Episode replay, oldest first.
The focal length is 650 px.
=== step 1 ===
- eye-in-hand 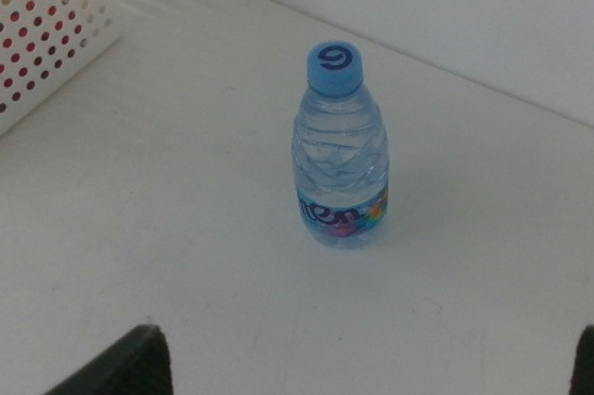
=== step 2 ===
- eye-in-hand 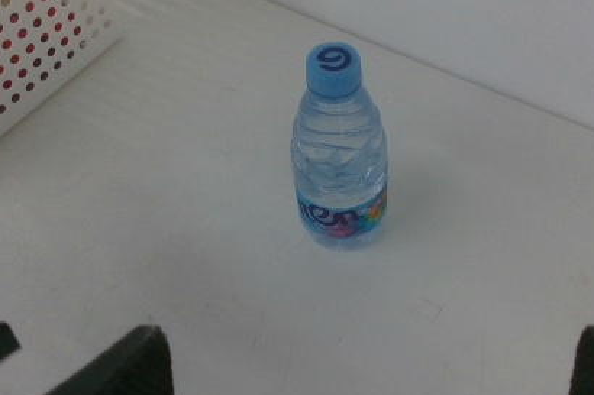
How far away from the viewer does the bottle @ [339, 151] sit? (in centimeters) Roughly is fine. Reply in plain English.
The bottle @ [339, 151] lies at roughly 39 cm from the camera.
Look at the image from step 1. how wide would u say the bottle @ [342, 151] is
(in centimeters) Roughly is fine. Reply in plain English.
The real width of the bottle @ [342, 151] is roughly 6 cm.
